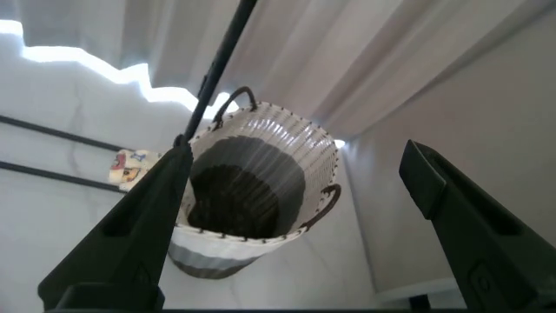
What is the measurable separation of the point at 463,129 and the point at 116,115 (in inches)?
51.63

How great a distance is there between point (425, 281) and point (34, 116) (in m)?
1.46

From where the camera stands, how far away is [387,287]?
1.16 m

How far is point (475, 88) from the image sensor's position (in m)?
1.09

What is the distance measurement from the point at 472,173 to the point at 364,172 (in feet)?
1.57

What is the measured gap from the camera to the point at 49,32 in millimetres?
940

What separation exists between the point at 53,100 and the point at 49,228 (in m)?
0.44

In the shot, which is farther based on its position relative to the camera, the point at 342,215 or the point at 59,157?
the point at 342,215

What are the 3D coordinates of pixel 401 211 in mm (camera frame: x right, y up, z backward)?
(533, -239, -1195)

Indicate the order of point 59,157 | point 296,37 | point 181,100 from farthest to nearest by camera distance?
1. point 181,100
2. point 296,37
3. point 59,157

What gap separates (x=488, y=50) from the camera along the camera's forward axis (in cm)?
108.3

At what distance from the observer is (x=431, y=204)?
171mm

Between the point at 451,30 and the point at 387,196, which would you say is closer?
the point at 451,30

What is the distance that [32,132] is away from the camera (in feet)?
2.77

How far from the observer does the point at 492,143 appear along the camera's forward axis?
0.99m

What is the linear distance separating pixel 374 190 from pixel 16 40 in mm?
1513

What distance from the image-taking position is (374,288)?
1199mm

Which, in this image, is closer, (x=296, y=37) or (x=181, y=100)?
(x=296, y=37)

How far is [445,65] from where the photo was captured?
44.99 inches

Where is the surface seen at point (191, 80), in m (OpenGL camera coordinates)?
(-0.344, 0.303, -1.132)

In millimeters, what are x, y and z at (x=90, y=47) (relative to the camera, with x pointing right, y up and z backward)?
(-678, 394, -1011)

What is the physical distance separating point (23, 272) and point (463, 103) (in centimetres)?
152.0

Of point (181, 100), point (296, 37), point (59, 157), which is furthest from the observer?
point (181, 100)
